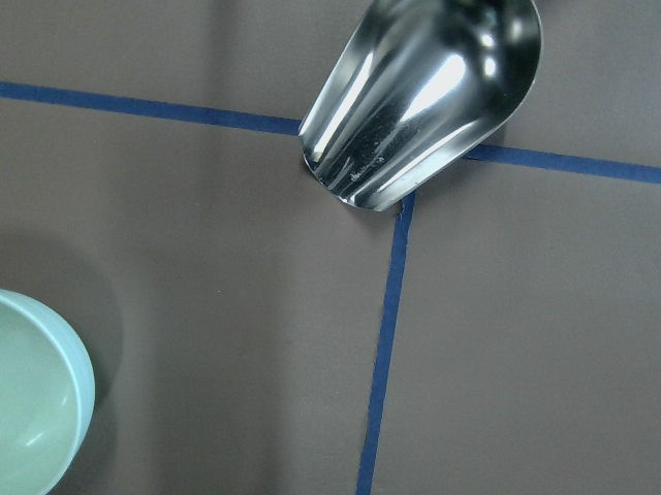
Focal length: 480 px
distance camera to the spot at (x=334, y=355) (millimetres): 316
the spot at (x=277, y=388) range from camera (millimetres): 320
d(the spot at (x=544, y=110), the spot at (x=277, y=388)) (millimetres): 247
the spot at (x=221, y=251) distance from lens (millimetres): 312
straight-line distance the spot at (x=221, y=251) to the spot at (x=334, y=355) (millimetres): 101
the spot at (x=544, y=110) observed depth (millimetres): 296
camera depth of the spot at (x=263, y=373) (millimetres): 319
